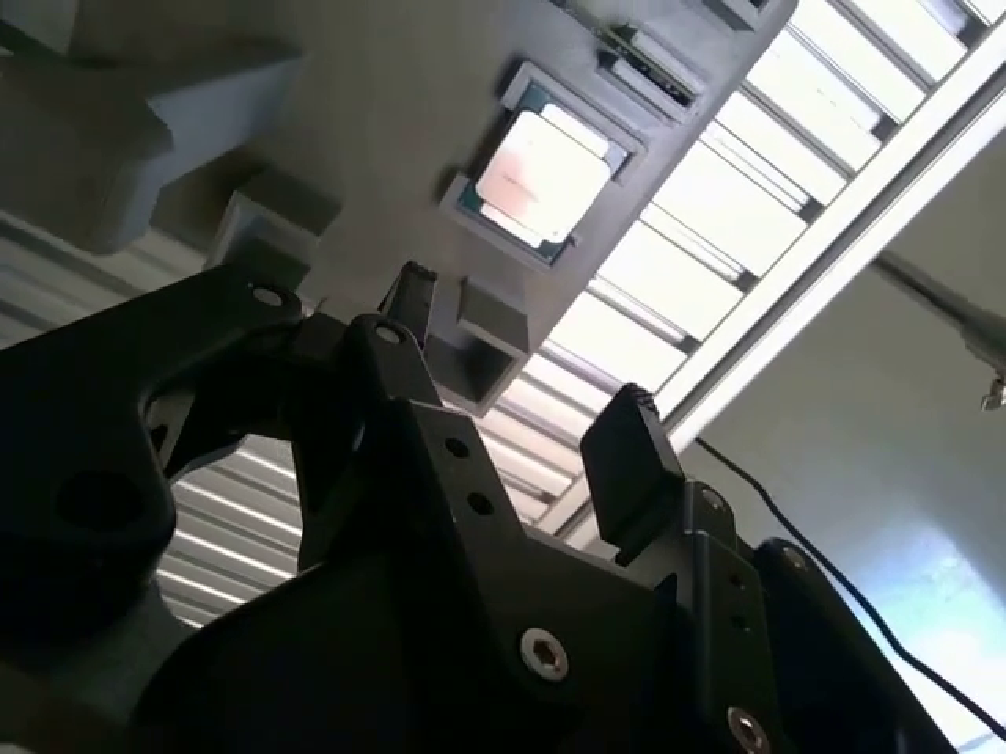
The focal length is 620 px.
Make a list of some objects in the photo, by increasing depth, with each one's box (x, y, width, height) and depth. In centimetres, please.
- gray plastic block: [207, 168, 133, 121]; 25.9 cm
- gray plastic block: [457, 278, 73, 80]; 26.0 cm

